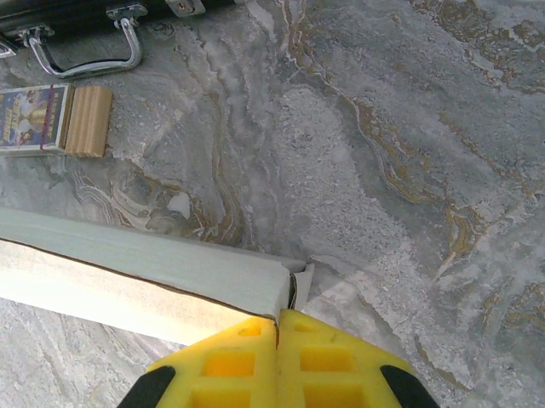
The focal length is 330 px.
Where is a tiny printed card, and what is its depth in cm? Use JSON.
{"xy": [32, 115], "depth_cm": 29.2}
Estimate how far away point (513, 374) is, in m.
0.188
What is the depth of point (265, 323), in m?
0.083
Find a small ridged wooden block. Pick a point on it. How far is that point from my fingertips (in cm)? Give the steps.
Where the fingertips would meet: pixel (277, 330), depth ≈ 9.3 cm
Small ridged wooden block: pixel (89, 119), depth ≈ 27.9 cm
Forward = object depth - fingertip depth = 27.9 - 9.3 = 18.6 cm
Right of the fingertips ≈ -15.7 cm
Down from the fingertips ≈ -10.8 cm
Straight-line distance = √(forward² + right² + down²) = √(18.6² + (-15.7)² + (-10.8)²) = 26.6 cm
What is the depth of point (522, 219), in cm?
19.9
